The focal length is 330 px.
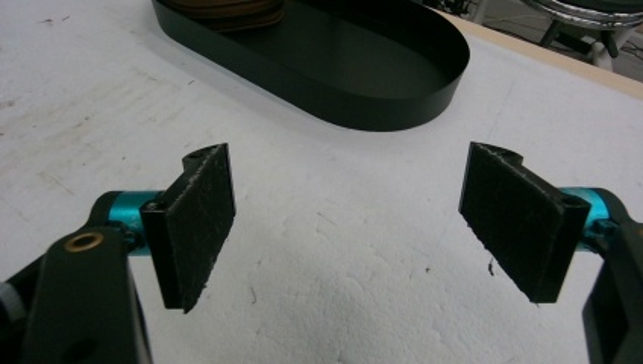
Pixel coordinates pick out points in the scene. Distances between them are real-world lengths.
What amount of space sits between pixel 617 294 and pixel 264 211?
0.494 ft

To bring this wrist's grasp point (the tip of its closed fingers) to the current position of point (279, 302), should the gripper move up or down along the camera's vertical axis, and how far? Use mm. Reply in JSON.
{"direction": "down", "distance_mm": 50}

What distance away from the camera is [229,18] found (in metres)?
0.293

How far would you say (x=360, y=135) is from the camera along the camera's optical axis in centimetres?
22.8

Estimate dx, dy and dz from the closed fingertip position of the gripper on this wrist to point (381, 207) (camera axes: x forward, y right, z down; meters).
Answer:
(0.080, 0.026, 0.008)

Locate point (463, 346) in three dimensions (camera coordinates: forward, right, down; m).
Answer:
(0.148, 0.064, 0.074)

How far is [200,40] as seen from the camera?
259 millimetres

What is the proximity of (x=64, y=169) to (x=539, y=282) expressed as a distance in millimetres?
235

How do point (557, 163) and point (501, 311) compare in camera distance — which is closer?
point (501, 311)

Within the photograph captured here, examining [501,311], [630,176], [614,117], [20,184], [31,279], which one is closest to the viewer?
[31,279]

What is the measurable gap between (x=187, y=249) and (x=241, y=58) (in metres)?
0.198

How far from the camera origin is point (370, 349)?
0.474ft

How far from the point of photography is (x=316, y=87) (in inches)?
8.61

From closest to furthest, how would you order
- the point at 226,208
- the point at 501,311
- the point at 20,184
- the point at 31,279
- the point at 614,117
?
1. the point at 31,279
2. the point at 226,208
3. the point at 501,311
4. the point at 20,184
5. the point at 614,117

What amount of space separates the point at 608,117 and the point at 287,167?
0.853 feet

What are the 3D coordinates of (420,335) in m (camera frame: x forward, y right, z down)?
(0.150, 0.045, 0.070)

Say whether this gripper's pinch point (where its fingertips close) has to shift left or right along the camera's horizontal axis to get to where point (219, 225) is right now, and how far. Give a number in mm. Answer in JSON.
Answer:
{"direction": "left", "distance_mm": 39}

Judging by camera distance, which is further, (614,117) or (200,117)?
(614,117)

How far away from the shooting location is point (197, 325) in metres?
0.146

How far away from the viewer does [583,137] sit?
0.244 meters

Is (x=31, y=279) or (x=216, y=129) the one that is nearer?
(x=31, y=279)

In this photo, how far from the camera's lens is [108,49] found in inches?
10.63

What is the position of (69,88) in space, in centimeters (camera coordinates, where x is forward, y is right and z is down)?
(23.7, -18.3, -6.7)

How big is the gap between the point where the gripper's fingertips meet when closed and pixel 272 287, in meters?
0.072

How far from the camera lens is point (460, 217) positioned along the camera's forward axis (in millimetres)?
191

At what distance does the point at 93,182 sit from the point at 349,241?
5.92 inches

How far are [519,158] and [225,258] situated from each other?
13.5 centimetres
